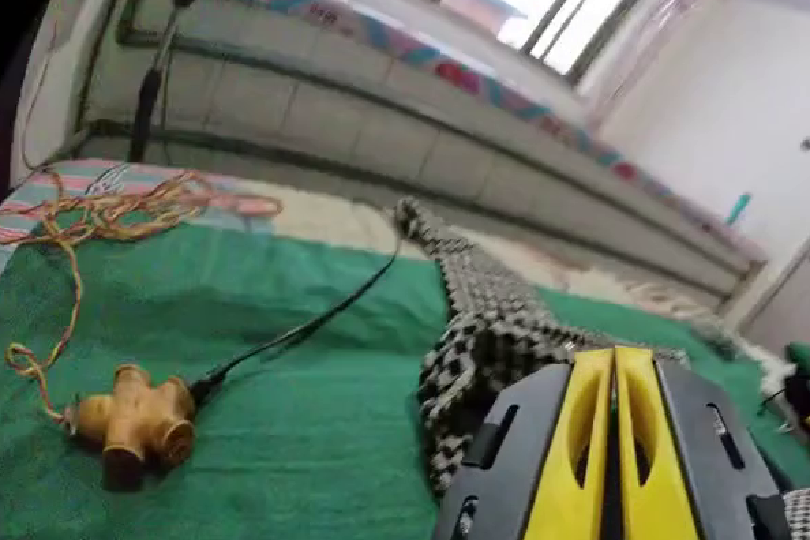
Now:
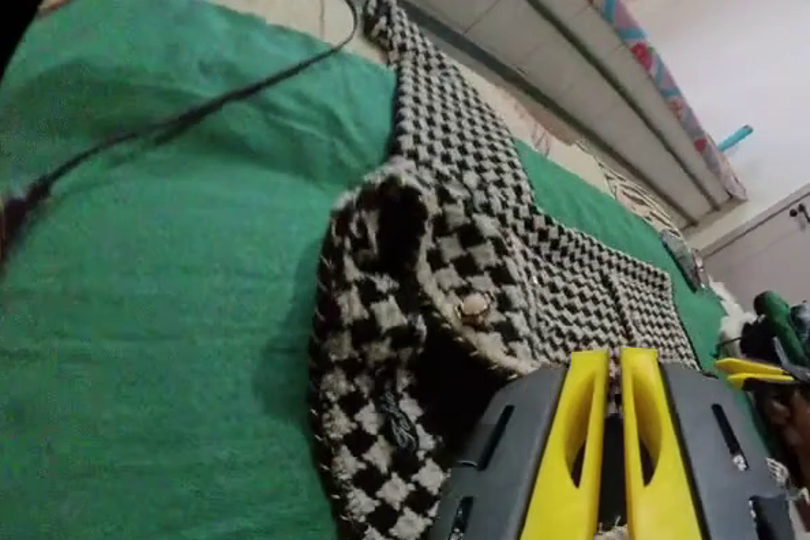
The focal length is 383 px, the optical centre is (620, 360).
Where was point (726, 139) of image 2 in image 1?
[730, 213]
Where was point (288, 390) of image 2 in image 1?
[423, 480]
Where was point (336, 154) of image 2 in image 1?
[417, 335]
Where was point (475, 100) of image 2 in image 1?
[499, 267]
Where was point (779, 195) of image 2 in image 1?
[795, 245]
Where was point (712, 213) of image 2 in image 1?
[741, 283]
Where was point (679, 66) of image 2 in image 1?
[668, 160]
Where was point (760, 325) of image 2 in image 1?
[797, 373]
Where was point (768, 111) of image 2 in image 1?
[759, 172]
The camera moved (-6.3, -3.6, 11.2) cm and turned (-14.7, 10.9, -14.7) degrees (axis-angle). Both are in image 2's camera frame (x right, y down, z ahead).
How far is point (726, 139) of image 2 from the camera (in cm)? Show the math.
Same point in image 1: (730, 213)
Lens distortion: too large to triangulate
Depth by eye ≈ 233.1 cm
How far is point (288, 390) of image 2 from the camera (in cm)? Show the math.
Same point in image 1: (423, 480)
Lens distortion: too large to triangulate
Depth by eye ≈ 14.5 cm
